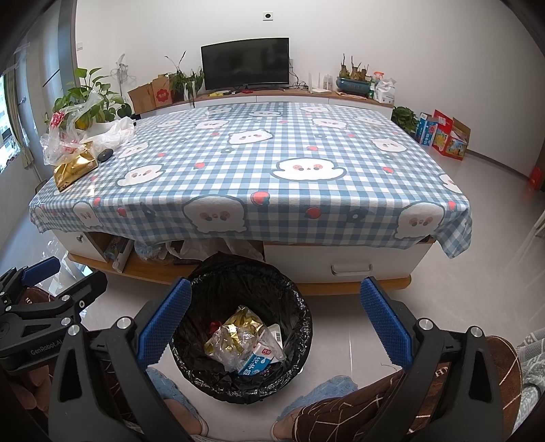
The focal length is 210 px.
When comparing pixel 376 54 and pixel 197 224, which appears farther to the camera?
pixel 376 54

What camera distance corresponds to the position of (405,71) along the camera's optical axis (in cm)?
130.6

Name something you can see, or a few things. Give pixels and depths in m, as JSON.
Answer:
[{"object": "small milk carton", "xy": [257, 362], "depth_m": 0.446}]

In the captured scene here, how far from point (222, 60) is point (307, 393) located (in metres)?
2.071

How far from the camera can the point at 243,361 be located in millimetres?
391

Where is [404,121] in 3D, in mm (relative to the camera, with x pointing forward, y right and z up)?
(1487, 1139, 899)

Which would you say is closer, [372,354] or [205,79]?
[372,354]

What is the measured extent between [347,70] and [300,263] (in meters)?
1.720

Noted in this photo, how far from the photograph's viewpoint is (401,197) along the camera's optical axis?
0.293 metres

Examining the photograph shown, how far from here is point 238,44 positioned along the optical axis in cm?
120.6

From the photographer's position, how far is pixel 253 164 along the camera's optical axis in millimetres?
362

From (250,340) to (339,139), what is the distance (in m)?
0.515

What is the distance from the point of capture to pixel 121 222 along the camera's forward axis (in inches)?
13.07

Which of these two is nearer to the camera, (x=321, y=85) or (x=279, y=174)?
(x=279, y=174)

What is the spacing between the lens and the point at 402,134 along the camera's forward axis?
52.2 centimetres

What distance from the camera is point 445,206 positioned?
0.284m

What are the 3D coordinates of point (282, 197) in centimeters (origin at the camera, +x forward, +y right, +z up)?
(29.5, 0.7, 3.5)

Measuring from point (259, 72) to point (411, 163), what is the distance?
5.138 ft
